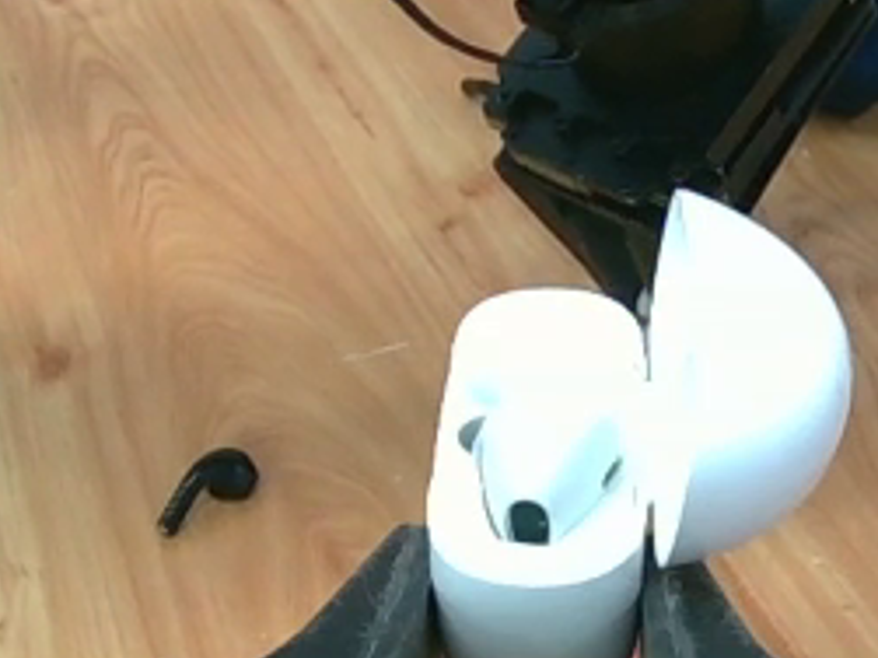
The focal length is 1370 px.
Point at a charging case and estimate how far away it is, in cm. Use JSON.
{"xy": [725, 393], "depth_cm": 12.0}
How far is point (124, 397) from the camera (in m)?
0.43
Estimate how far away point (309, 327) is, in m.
0.45
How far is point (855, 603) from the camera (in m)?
0.38
